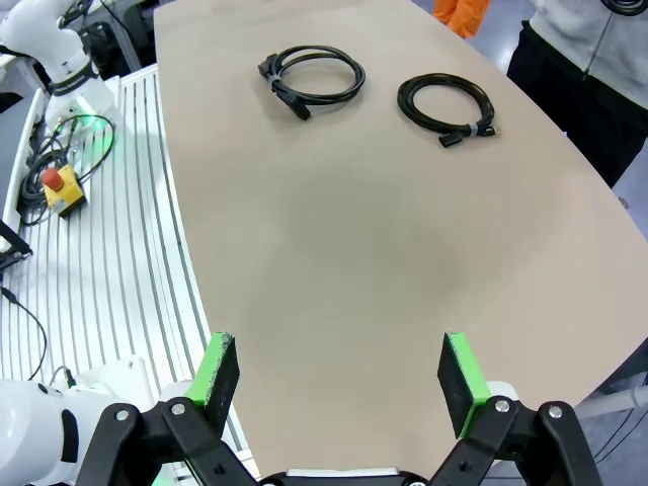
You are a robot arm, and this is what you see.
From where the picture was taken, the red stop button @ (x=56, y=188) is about 58.7 cm away.
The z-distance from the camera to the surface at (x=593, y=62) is 48.9 cm.
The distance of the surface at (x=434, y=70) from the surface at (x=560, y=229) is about 35.0 cm.
